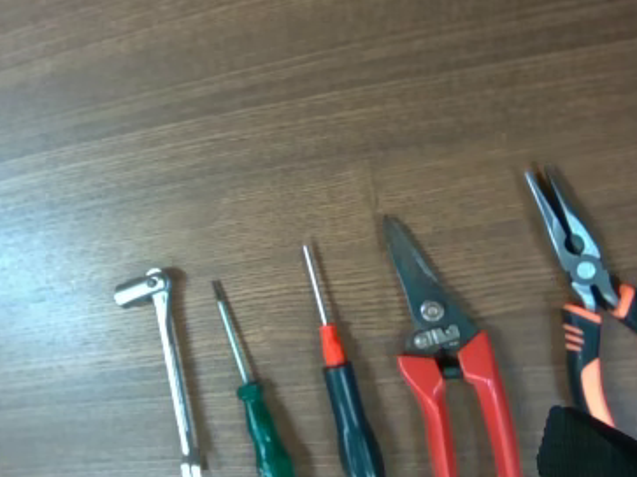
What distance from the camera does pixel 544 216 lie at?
1.043ft

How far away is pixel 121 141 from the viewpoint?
36.4cm

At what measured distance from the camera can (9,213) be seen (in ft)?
1.223

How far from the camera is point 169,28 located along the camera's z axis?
36.2cm

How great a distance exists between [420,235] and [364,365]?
3.23 inches

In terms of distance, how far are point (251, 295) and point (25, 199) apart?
0.173 meters

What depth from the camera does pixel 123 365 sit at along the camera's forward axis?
357 mm

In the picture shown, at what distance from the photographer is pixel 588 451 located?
0.284 ft

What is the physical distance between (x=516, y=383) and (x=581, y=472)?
25.2 centimetres

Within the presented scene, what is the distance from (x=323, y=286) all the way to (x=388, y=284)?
1.49 inches

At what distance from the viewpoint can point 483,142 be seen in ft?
1.095

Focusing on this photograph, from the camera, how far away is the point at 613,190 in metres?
0.324

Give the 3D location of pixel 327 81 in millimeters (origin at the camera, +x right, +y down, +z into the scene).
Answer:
(5, -96, 347)

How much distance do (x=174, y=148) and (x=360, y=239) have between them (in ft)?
0.433

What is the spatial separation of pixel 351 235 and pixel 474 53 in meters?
0.127

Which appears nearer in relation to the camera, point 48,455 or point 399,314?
point 399,314

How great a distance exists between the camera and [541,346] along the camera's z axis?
325 millimetres

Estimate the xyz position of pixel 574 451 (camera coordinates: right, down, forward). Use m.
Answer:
(0.038, 0.032, 0.090)

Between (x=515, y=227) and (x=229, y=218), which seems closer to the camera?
(x=515, y=227)

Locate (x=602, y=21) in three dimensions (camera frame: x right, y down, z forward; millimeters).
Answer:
(158, -121, 328)

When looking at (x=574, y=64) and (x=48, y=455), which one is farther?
(x=48, y=455)
